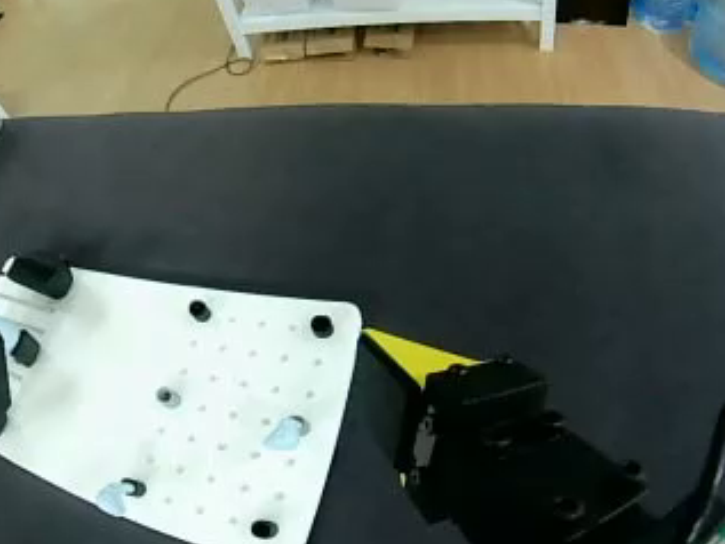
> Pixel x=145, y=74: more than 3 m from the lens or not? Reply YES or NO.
NO
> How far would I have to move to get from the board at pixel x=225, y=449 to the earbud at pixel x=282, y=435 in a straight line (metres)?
0.034
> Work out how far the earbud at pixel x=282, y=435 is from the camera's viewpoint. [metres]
0.254
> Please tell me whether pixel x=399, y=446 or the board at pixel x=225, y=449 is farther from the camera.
board at pixel x=225, y=449
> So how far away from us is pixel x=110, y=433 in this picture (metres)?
0.260
